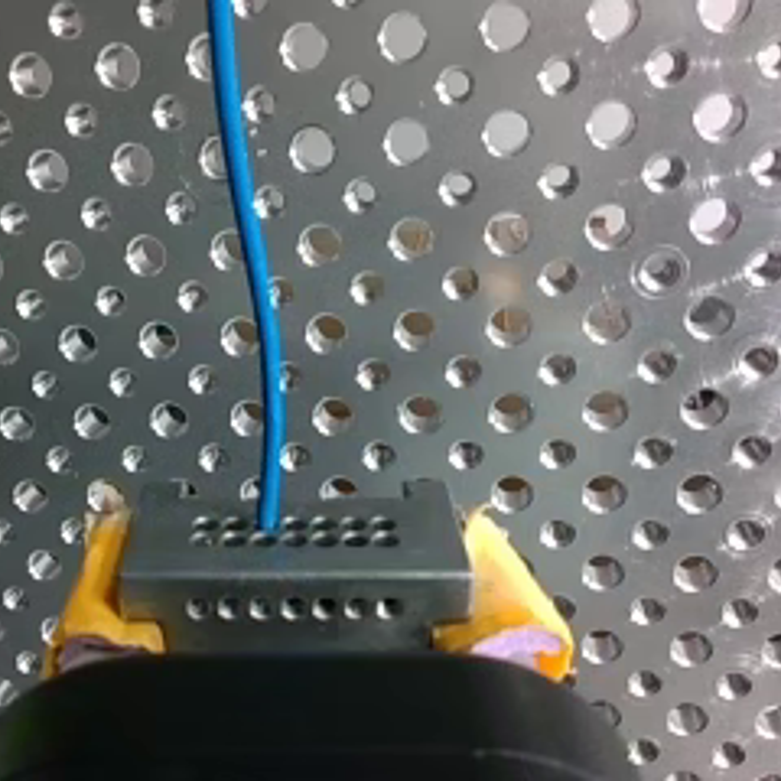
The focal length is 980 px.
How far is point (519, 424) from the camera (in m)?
0.222
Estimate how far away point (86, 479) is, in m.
0.247
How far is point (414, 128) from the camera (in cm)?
20.2
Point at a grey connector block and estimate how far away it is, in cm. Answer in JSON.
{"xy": [336, 584], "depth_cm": 11.3}
